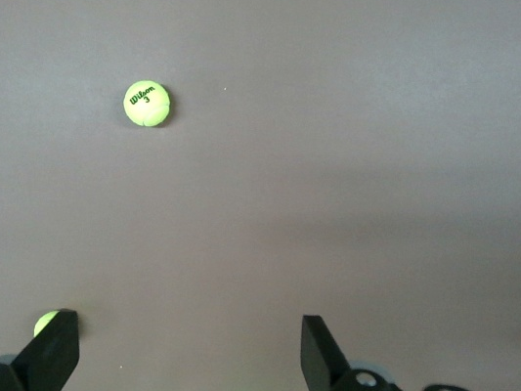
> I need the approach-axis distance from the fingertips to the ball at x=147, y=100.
39.6 centimeters
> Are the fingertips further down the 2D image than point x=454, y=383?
nope
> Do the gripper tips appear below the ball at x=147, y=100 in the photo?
yep
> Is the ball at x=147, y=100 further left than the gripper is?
yep
